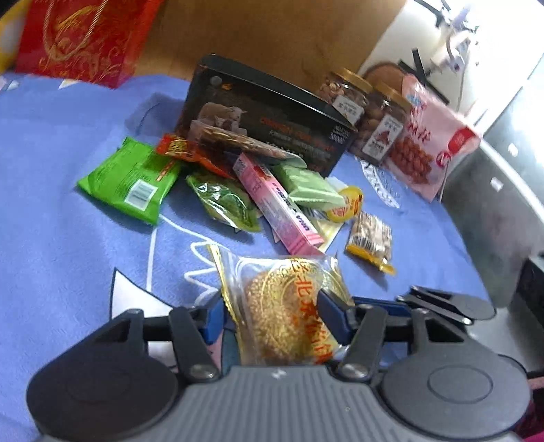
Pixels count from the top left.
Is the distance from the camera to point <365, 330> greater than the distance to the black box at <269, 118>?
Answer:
No.
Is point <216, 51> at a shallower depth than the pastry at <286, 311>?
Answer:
No.
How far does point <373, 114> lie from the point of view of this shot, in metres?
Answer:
0.451 m.
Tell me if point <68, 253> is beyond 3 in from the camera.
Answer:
Yes.
